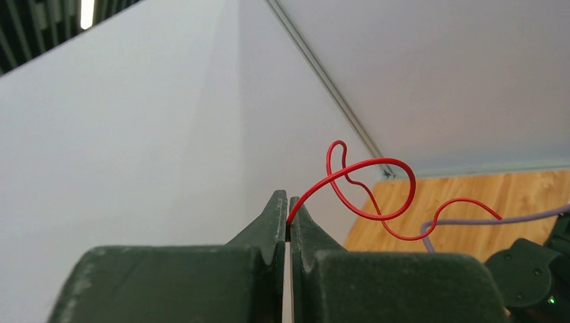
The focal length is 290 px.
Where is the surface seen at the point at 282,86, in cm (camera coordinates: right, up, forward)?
(-2.4, 24.9, 92.8)

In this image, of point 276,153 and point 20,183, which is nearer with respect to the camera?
point 20,183

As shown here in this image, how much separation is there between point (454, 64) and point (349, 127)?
412 millimetres

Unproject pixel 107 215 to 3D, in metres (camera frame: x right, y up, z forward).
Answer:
(-0.390, -0.109, 0.616)

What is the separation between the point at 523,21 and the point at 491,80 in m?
0.150

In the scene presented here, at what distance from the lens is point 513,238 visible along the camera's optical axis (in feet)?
2.203

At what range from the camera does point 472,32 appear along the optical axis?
2.285 ft

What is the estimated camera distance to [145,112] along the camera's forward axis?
2.227 ft

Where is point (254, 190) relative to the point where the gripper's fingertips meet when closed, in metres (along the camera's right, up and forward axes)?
(-0.102, -0.055, 0.683)

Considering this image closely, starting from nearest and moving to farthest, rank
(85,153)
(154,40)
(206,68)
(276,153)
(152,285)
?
(152,285)
(85,153)
(154,40)
(206,68)
(276,153)

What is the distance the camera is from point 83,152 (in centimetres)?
59.9

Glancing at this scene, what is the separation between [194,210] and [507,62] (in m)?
0.852

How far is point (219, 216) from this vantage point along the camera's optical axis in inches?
30.08

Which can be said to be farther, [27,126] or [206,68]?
[206,68]

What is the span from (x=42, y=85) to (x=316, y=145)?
724 millimetres

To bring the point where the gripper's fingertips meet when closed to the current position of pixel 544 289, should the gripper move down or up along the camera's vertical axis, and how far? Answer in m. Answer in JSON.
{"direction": "down", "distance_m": 0.091}

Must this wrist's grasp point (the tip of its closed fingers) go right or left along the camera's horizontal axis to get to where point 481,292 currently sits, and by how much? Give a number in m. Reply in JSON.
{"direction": "right", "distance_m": 0.022}

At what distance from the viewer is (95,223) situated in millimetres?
601

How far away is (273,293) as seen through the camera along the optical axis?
0.056 meters

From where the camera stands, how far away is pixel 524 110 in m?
0.756

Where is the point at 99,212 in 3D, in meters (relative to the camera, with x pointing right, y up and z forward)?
(-0.402, -0.101, 0.607)

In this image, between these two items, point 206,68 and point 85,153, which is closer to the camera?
point 85,153

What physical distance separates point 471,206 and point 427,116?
303 mm

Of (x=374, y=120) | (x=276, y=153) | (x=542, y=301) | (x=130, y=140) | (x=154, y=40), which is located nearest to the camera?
(x=542, y=301)

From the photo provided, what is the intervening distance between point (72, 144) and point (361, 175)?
90.2 cm

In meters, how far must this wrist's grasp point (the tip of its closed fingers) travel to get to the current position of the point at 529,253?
0.269

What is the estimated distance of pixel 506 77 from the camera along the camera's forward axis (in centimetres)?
72.5
